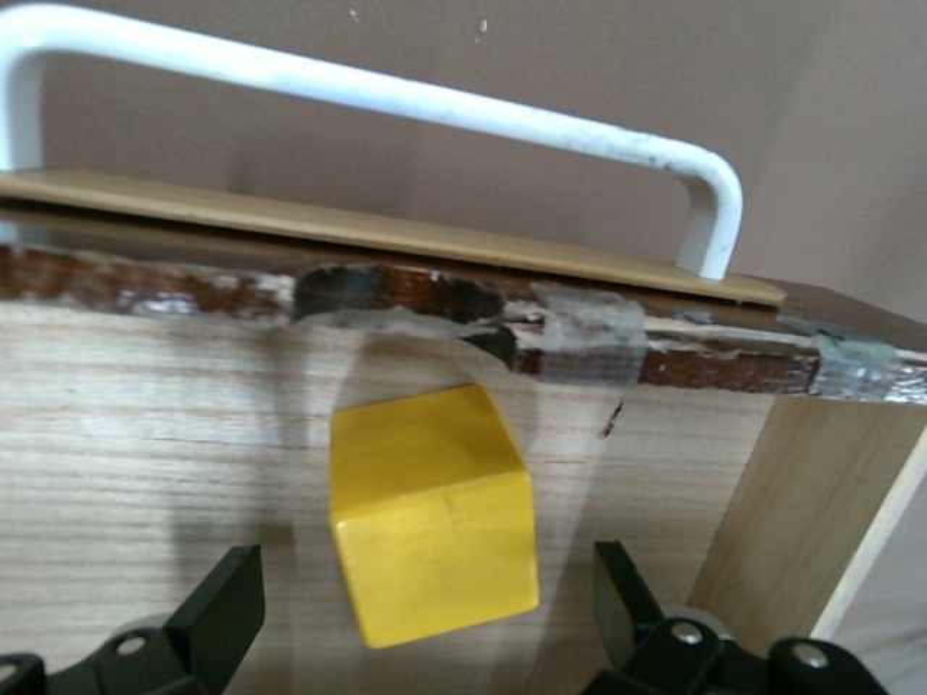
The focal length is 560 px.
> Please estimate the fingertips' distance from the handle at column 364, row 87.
Around 5 in to the handle at column 364, row 87.
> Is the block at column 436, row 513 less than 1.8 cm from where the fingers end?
No
